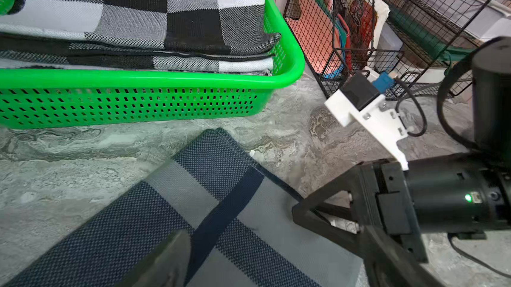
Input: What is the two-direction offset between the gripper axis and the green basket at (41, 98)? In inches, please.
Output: 8.1 inches left / 1.0 inches up.
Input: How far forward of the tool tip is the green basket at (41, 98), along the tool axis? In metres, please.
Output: About 0.104 metres.
